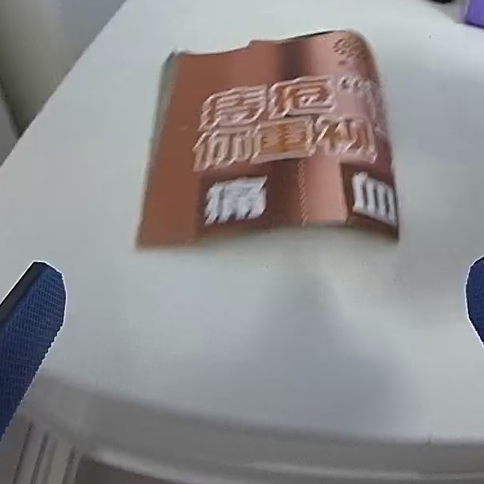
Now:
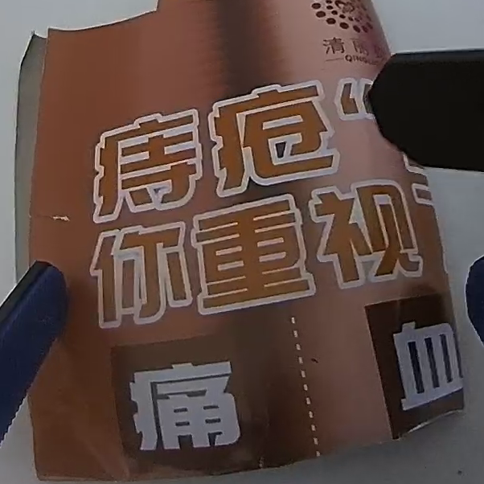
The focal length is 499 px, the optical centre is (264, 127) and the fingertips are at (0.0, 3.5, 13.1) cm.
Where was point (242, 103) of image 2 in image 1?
[288, 84]
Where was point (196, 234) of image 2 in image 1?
[256, 132]
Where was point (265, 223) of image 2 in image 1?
[292, 128]
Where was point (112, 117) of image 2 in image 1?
[216, 89]
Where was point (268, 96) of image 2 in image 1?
[303, 81]
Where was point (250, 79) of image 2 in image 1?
[295, 75]
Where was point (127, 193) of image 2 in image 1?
[221, 118]
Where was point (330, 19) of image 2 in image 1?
[342, 52]
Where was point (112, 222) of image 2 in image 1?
[211, 128]
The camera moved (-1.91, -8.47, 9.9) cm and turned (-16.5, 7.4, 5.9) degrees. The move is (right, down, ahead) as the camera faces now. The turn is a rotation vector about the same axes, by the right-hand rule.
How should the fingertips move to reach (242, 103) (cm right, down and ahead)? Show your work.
In image 1: (288, 84)
Lens distortion: small
With the camera's turn undone = (288, 84) rotated by (16.5, -7.4, -5.9) degrees = (210, -68)
Parallax in y = -68 - 103 = -171 px
Pixels from centre = -68 - 127 = -195 px
Depth = (focal length × move down - pixels from centre × move ahead) / parallax = (499 × (-8.47) - (-195) × 9.9) / (-171) = (-4226.53 - (-1930.5)) / (-171) = -2296.03 / (-171) = 13.4 cm
Right of the camera = (x - centre x) × depth / focal length = (242 - 264) × 13.4 / 499 = -0.6 cm
Down from the camera = (y - centre y) × depth / focal length = (103 - 127) × 13.4 / 499 = -0.6 cm
Offset = (right, down, depth) - fingertips = (-0.6, -0.6, 13.4) - (0.0, 3.5, 13.1) = (-0.6, -4.1, 0.3) cm
Between the fingers? no
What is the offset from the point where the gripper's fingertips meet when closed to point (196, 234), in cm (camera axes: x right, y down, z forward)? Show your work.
In image 1: (256, 132)
Lens distortion: small
With the camera's turn undone = (256, 132) rotated by (16.5, -7.4, -5.9) degrees = (182, -12)
Parallax in y = -12 - 234 = -246 px
Pixels from centre = -12 - 127 = -139 px
Depth = (focal length × move down - pixels from centre × move ahead) / parallax = (499 × (-8.47) - (-139) × 9.9) / (-246) = (-4226.53 - (-1376.1)) / (-246) = -2850.43 / (-246) = 11.6 cm
Right of the camera = (x - centre x) × depth / focal length = (196 - 264) × 11.6 / 499 = -1.6 cm
Down from the camera = (y - centre y) × depth / focal length = (234 - 127) × 11.6 / 499 = 2.5 cm
Offset = (right, down, depth) - fingertips = (-1.6, 2.5, 11.6) - (0.0, 3.5, 13.1) = (-1.6, -1.0, -1.5) cm
Between the fingers? maybe
